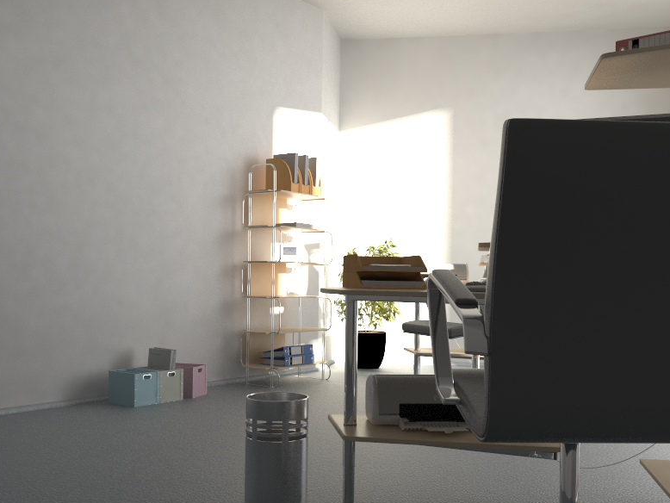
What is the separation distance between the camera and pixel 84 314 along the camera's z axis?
456 centimetres

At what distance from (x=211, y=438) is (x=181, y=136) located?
7.71 ft

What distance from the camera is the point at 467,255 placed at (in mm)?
6905

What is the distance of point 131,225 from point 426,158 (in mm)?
3113

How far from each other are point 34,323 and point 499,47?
4.68 meters

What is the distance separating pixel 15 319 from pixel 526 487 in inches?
114

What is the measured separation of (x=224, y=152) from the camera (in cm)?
549

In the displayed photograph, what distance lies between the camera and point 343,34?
7045mm

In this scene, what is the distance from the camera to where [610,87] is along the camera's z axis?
2.74 metres

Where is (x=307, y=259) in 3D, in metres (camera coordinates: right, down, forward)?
(-0.22, 0.07, 6.22)

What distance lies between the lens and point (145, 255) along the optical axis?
4.93m

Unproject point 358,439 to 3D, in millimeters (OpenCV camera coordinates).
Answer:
(72, 576, 2315)

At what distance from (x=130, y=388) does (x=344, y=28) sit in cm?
391

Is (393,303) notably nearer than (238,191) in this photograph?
No

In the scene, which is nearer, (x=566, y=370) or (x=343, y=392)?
(x=566, y=370)

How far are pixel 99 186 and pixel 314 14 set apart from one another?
260cm

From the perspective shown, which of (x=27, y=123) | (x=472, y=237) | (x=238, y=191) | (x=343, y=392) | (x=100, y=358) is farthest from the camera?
(x=472, y=237)

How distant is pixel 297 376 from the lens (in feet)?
19.3

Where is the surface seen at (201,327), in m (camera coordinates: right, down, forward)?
(-0.92, 0.53, 5.30)

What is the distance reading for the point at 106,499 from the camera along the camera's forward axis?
257cm

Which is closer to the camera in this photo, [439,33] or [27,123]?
[27,123]

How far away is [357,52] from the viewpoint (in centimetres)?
717

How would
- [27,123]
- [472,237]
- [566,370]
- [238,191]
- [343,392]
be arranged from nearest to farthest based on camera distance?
[566,370]
[27,123]
[343,392]
[238,191]
[472,237]
